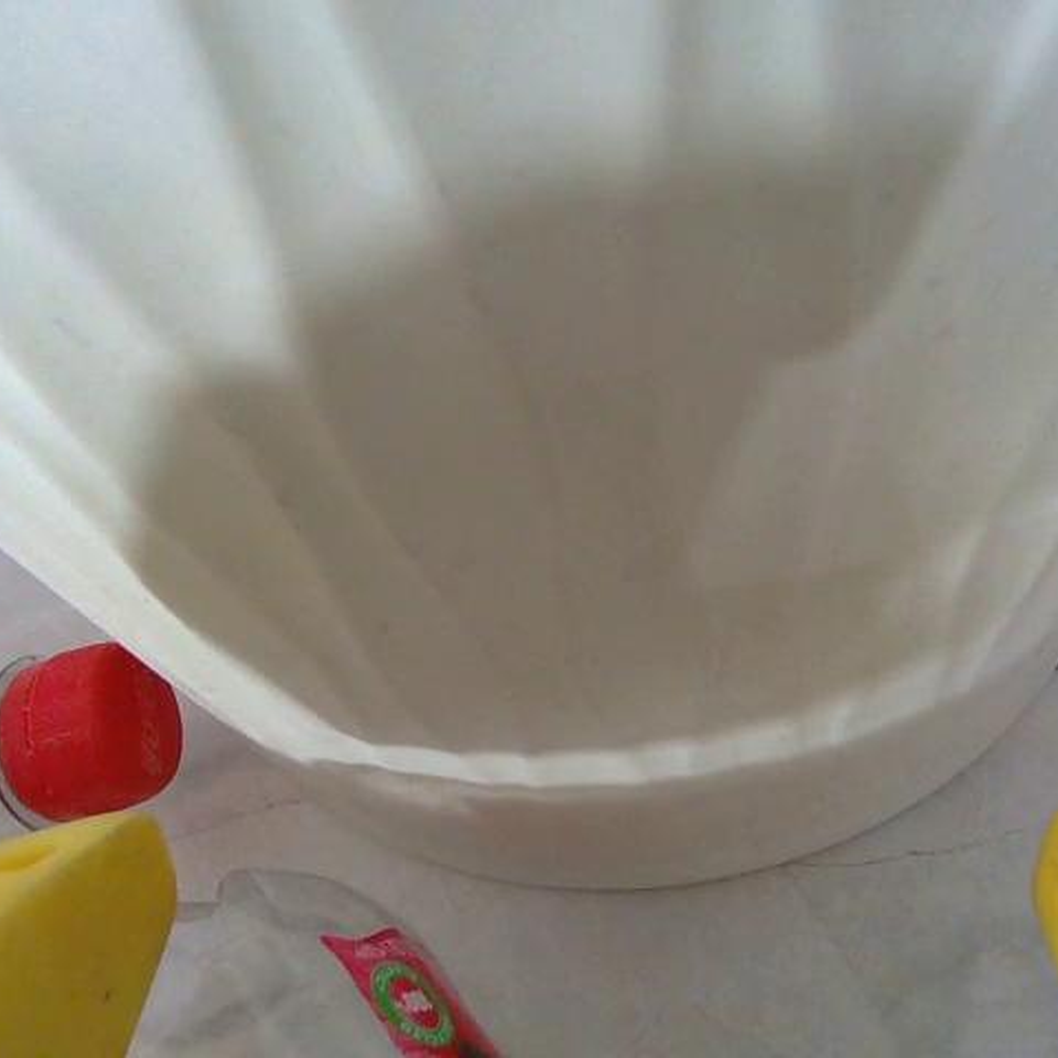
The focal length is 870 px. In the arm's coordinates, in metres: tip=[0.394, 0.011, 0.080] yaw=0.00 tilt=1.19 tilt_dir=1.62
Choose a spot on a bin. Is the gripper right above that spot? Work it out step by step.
Bin: pixel (622, 439)
Where the gripper would land: (657, 1013)
Error right in the picture ~ 0.008 m (measured in the arm's xy plane; from this camera angle, the point appears left of the landing spot)
Error up in the picture ~ 0.010 m
Picture right, in the arm's axes = (cos(yaw), sin(yaw)) = (cos(0.00), sin(0.00)) = (1.000, 0.000)
Picture up, in the arm's axes = (-sin(yaw), cos(yaw)) = (0.000, 1.000)
Move = error right * picture right + error up * picture up = 0.008 * (1.000, 0.000) + 0.010 * (0.000, 1.000) = (0.008, 0.010) m
Goal = tip + move = (0.394, 0.011) + (0.008, 0.010) = (0.402, 0.021) m
Distance to move = sqrt(0.008**2 + 0.010**2) = 0.013 m
Lined up (within 0.02 m)? 0.013 < 0.02, so yes
